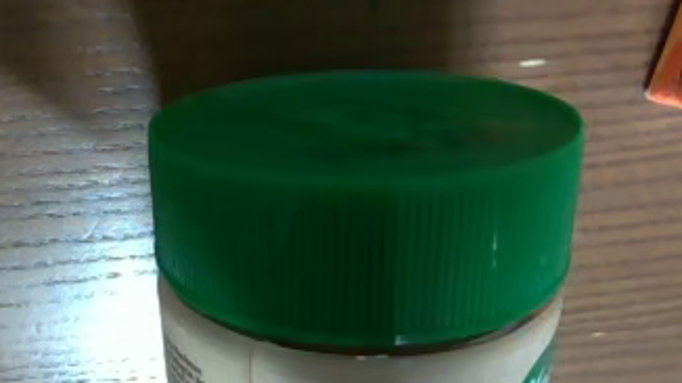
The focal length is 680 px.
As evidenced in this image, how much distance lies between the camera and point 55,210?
0.13 m

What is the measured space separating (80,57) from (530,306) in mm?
90

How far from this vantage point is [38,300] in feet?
0.46

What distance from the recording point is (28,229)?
13.3 centimetres

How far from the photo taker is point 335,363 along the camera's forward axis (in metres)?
0.09

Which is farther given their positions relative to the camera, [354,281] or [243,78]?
[243,78]

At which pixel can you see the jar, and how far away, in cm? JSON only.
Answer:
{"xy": [367, 294], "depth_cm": 8.3}

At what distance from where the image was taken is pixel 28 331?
14.1 centimetres

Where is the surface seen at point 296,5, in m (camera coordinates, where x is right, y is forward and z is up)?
(-0.009, 0.133, 0.035)

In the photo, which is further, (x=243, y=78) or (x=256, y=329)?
(x=243, y=78)

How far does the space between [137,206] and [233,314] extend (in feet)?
0.20

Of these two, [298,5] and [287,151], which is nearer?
[287,151]

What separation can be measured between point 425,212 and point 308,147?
0.061 ft

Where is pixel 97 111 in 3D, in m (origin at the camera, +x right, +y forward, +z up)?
(-0.048, 0.129, 0.016)

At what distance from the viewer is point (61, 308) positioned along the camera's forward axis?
14.1 centimetres

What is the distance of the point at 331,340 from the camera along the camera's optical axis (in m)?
0.08

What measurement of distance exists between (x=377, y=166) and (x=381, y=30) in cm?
6.2

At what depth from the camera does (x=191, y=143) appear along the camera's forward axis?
91mm
